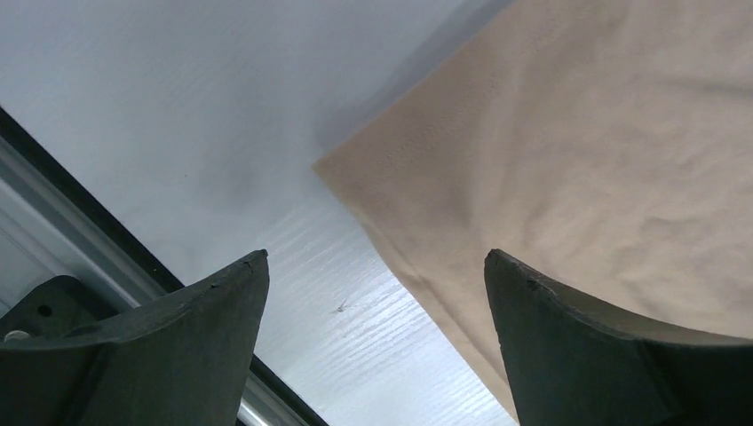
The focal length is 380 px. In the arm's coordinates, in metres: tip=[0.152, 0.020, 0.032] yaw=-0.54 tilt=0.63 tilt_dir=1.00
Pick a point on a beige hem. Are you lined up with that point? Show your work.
Beige hem: at (497, 177)
Spot straight below the gripper: (374, 240)
Offset right in the image ≈ 0.054 m
Offset up in the image ≈ 0.028 m
Image right, in the arm's axes = (cos(yaw), sin(yaw)) = (cos(-0.54), sin(-0.54)) = (0.858, -0.514)
Image up, in the arm's axes = (-sin(yaw), cos(yaw)) = (0.514, 0.858)
Move = offset right * image right + offset up * image up = 0.054 * (0.858, -0.514) + 0.028 * (0.514, 0.858) = (0.061, -0.004) m
Goal = tip + move = (0.152, 0.020) + (0.061, -0.004) = (0.213, 0.016) m
Length of the move = sqrt(0.061^2 + (-0.004)^2) = 0.061 m
Lined up (within 0.02 m)? 0.061 >= 0.02, so no
